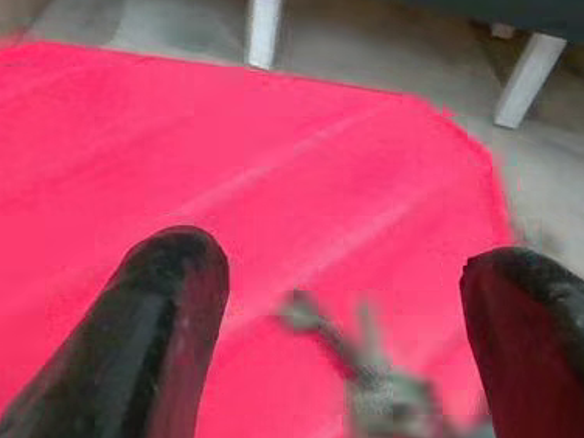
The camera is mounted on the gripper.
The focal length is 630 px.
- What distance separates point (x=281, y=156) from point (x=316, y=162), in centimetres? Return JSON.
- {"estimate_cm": 1.4}
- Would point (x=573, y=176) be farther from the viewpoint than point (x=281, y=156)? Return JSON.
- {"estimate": true}
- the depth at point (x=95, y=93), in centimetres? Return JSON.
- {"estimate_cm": 26.1}
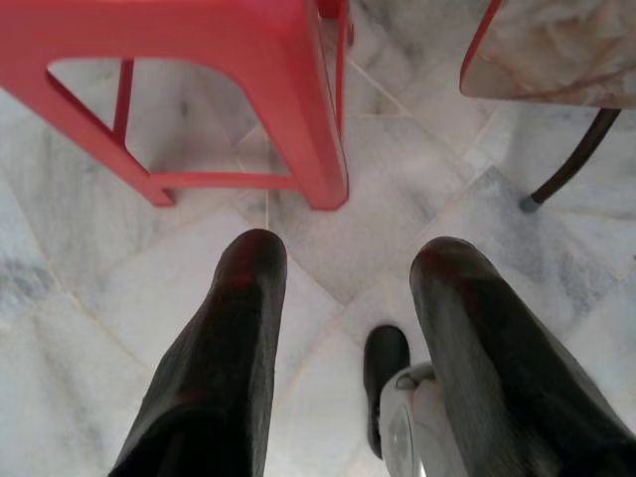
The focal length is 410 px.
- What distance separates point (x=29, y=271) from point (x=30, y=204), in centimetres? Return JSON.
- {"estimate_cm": 12.0}
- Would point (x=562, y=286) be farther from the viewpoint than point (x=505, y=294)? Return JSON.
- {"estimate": true}
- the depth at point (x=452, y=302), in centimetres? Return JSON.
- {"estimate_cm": 7.8}
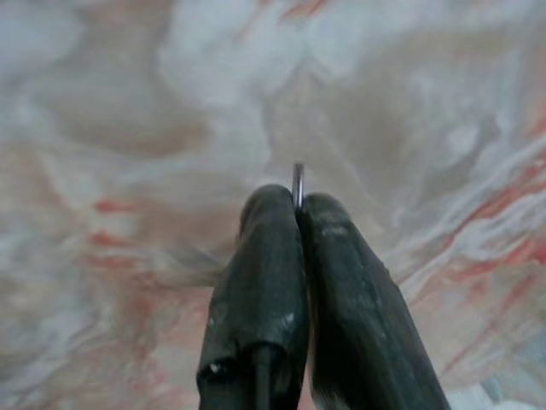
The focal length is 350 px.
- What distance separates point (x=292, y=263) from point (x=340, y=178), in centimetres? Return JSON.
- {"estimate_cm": 13.7}
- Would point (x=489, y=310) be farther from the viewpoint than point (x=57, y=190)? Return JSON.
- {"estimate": true}
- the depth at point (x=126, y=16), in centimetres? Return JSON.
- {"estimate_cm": 11.8}
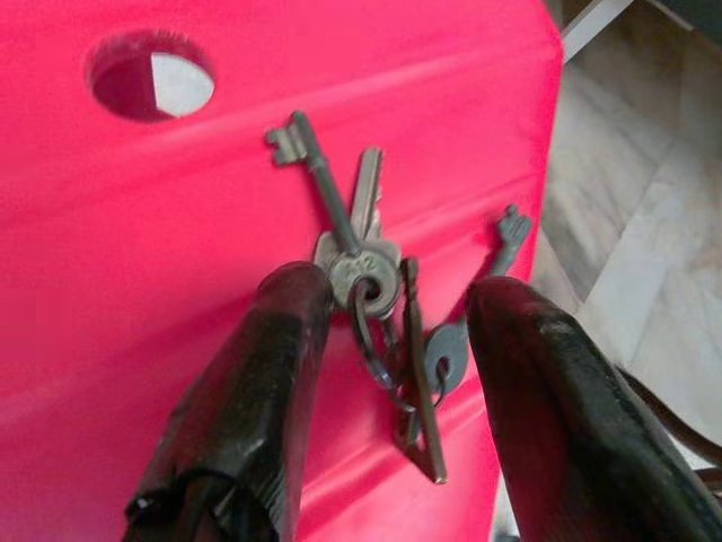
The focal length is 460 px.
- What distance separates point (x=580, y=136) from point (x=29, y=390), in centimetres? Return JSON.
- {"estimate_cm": 91.5}
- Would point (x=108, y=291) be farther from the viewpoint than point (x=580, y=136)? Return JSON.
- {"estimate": false}
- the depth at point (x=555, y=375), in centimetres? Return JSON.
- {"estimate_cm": 6.2}
